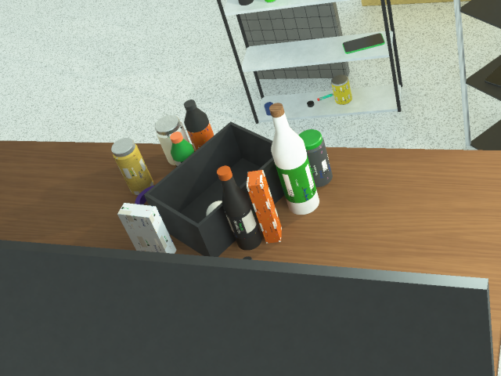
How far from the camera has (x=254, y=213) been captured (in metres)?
1.882

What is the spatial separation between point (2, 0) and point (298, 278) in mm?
4234

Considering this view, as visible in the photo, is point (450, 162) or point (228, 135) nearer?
point (450, 162)

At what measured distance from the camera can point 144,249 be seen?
1.876 meters

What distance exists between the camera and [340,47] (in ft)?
10.385

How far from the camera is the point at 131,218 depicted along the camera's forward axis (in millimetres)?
1800

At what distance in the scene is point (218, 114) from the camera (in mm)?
3527

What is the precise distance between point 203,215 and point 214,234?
0.155m

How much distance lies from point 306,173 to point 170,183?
0.346 metres

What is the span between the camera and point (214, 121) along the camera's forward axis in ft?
11.487

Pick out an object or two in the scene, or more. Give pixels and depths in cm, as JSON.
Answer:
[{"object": "box", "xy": [145, 228], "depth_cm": 180.7}]

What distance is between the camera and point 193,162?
76.81 inches

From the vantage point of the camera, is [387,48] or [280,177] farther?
[387,48]

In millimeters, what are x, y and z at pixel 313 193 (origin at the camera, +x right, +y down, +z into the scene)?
(148, 12, 1849)

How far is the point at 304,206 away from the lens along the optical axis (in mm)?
1855

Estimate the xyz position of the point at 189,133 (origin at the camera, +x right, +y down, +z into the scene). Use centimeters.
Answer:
(-15.7, -14.1, 204.2)

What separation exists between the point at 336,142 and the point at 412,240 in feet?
4.897

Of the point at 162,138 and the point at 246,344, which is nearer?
the point at 246,344
